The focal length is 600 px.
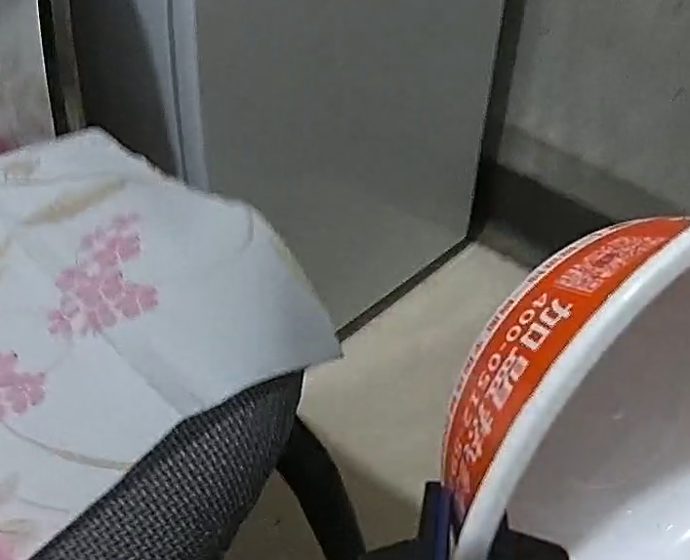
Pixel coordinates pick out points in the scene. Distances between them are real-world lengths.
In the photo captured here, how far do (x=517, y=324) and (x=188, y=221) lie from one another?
0.18 metres

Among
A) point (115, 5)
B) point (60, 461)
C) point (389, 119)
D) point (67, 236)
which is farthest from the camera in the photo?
point (389, 119)

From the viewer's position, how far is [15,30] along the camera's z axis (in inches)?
14.21

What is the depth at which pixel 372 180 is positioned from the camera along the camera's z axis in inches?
29.77

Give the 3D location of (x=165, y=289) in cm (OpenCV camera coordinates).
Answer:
(-6.5, 0.2, 21.0)

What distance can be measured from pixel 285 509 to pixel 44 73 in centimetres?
50.9

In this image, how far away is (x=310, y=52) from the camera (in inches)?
22.66

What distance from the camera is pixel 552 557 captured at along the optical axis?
8.1 cm

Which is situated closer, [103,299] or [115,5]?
[103,299]

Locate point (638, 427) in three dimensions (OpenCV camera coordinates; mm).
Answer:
(81, 40, 149)

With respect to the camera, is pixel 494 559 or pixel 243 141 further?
pixel 243 141

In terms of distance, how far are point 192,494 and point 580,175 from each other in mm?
905

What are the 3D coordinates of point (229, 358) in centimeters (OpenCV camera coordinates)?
(-3.6, 2.4, 18.5)

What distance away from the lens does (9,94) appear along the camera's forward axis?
1.240 ft

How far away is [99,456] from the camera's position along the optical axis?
0.16m

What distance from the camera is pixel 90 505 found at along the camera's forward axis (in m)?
0.15

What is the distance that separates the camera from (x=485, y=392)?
3.80 inches

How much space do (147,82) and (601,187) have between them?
2.294ft

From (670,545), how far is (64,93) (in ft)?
2.05

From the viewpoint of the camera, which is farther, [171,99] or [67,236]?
[171,99]

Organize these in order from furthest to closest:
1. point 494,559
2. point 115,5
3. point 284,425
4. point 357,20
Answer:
1. point 357,20
2. point 115,5
3. point 284,425
4. point 494,559

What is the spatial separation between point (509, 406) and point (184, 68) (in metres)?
0.51

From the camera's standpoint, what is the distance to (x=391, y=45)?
0.66 metres
